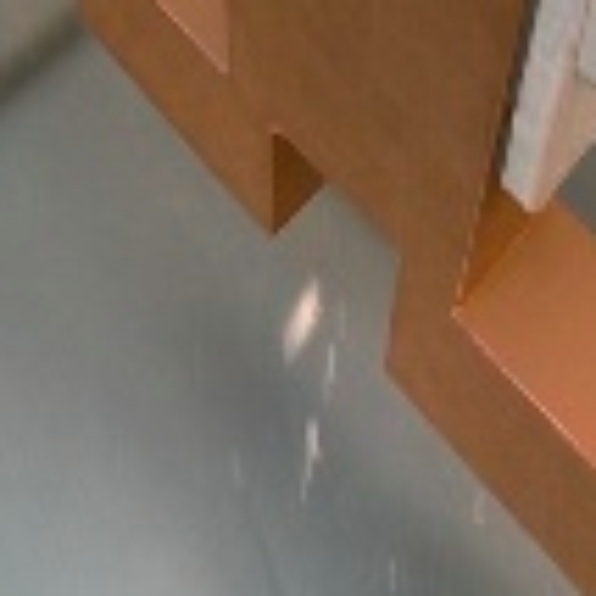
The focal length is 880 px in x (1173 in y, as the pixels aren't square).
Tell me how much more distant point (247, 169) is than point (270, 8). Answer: ~38mm
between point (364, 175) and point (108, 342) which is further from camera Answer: point (108, 342)
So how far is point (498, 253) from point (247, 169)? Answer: ~63mm
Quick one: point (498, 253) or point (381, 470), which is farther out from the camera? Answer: point (381, 470)
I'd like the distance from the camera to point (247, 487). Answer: ~227mm
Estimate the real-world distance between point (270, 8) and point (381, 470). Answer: ~103mm
